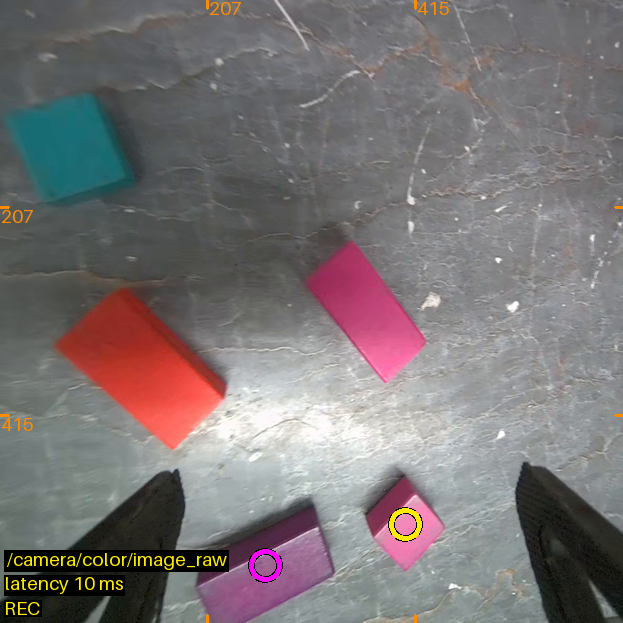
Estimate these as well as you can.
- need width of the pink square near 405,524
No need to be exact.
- 34 mm.
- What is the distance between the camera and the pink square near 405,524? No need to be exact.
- 181 mm.
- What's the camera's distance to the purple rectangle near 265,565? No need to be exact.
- 165 mm.
